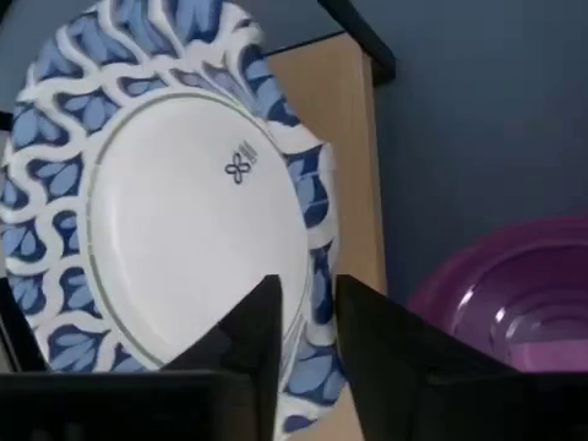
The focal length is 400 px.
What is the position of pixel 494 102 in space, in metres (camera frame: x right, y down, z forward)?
(0.083, -0.049, 0.169)

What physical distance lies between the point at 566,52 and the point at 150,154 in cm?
16.1

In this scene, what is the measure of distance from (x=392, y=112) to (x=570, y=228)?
8.5 centimetres

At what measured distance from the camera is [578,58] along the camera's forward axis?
0.506 feet

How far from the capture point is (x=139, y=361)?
0.138 metres

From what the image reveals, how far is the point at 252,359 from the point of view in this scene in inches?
2.41

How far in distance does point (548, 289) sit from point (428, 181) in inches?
2.49

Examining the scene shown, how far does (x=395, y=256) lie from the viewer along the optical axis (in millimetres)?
190

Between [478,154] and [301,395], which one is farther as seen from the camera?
[478,154]

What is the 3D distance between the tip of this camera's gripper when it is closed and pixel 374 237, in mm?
48

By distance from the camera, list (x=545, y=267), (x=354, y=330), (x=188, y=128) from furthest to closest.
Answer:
(x=545, y=267) → (x=188, y=128) → (x=354, y=330)

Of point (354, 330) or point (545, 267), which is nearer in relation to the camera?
point (354, 330)

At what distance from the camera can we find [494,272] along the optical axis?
0.551 feet

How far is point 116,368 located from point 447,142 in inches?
6.37

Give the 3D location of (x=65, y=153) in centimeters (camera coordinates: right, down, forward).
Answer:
(-8.3, -2.4, 13.8)

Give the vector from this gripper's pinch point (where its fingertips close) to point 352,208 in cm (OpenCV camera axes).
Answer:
(1.8, -2.5, 4.1)

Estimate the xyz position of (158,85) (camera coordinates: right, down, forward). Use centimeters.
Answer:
(-4.4, -4.4, 12.7)

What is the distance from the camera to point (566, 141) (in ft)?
0.517

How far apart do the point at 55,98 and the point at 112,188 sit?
0.036 m

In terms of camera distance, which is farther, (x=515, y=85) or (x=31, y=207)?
(x=515, y=85)

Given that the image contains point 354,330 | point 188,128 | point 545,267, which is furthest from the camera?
point 545,267

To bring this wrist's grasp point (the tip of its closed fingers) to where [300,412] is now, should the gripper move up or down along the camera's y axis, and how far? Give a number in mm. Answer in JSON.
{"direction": "down", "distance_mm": 29}

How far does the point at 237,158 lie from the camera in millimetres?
124

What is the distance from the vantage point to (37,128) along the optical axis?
0.135m

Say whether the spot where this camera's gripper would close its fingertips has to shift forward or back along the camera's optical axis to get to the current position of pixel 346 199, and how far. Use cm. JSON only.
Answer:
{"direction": "forward", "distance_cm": 4.1}

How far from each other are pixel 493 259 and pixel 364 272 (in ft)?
0.187

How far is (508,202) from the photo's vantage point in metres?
0.169
